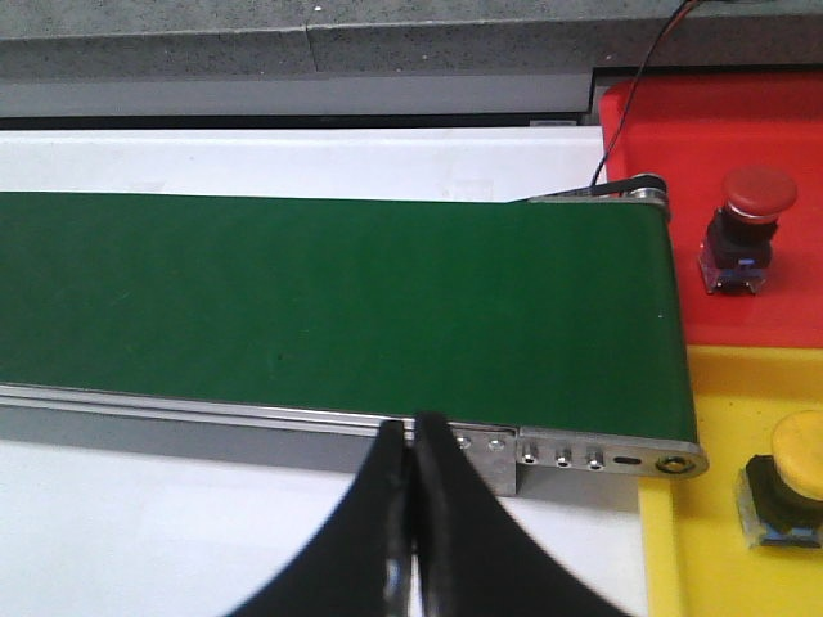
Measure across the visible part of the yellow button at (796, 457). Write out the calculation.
Real span ≈ 3.2 cm
Edge pixels: (796, 413), (796, 491)
Span in the image = 491 − 413 = 78 px
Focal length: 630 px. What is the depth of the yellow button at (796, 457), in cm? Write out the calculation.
Distance from the camera = focal length × real span ÷ span in the image = 630 × 3.2 ÷ 78 = 25.8 cm
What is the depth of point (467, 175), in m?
0.508
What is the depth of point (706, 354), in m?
0.345
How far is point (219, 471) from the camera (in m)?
0.366
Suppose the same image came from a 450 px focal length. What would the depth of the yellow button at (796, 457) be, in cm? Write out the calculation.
Distance from the camera = focal length × real span ÷ span in the image = 450 × 3.2 ÷ 78 = 18.5 cm
